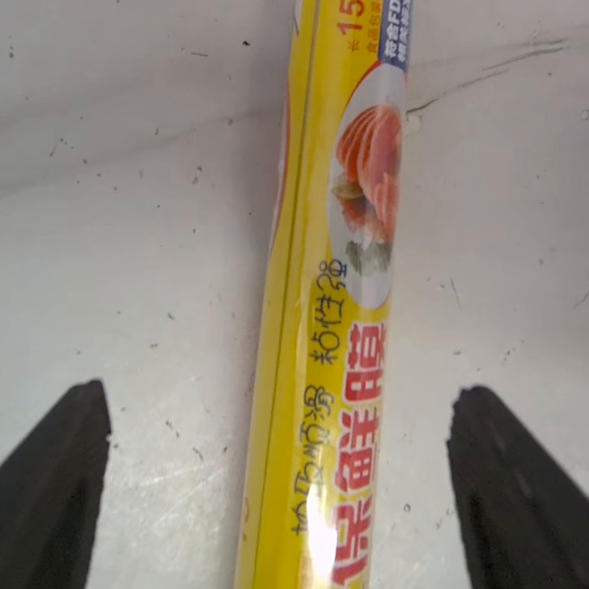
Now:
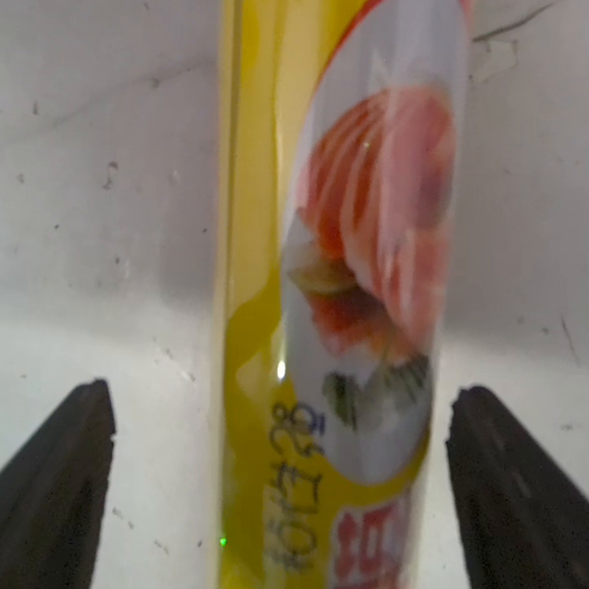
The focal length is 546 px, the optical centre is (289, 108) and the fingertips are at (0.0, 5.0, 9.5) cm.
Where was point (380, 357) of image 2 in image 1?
[372, 235]
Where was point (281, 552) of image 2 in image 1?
[320, 352]
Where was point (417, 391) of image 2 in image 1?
[387, 263]
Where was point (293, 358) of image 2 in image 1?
[332, 234]
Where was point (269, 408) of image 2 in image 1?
[317, 263]
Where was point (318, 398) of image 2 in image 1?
[343, 255]
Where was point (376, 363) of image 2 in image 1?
[371, 238]
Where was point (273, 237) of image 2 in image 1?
[324, 174]
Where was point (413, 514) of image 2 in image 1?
[384, 338]
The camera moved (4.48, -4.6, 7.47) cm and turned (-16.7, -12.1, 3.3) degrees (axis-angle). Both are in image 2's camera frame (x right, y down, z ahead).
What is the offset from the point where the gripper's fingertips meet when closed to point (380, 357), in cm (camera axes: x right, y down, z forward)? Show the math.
Match in image 1: (372, 235)
Lens distortion: small
With the camera's turn undone = (372, 235) rotated by (16.7, 12.1, -3.3) degrees = (496, 67)
Parallax in y = 67 - 357 = -290 px
Pixels from centre = 67 - 108 = -41 px
Depth = (focal length * move down - pixels from centre * move ahead) / parallax = (546 * (-4.6) - (-41) * 7.47) / (-290) = (-2511.6 - (-306.27)) / (-290) = -2205.33 / (-290) = 7.6 cm
Right of the camera ≈ 1.3 cm
Down from the camera ≈ 3.2 cm
Offset = (right, down, depth) - fingertips = (1.3, 3.2, 7.6) - (0.0, 5.0, 9.5) = (1.3, -1.8, -1.9) cm
If I closed now, would that point be between the fingertips? no
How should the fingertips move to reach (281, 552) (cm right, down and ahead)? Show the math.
Match in image 1: (320, 352)
Lens distortion: small
With the camera's turn undone = (320, 352) rotated by (16.7, 12.1, -3.3) degrees = (441, 178)
Parallax in y = 178 - 552 = -374 px
Pixels from centre = 178 - 108 = 70 px
Depth = (focal length * move down - pixels from centre * move ahead) / parallax = (546 * (-4.6) - 70 * 7.47) / (-374) = (-2511.6 - 522.9) / (-374) = -3034.5 / (-374) = 8.1 cm
Right of the camera ≈ -0.1 cm
Down from the camera ≈ 6.2 cm
Offset = (right, down, depth) - fingertips = (-0.1, 6.2, 8.1) - (0.0, 5.0, 9.5) = (-0.1, 1.2, -1.4) cm
If I closed now, would that point be between the fingertips? yes
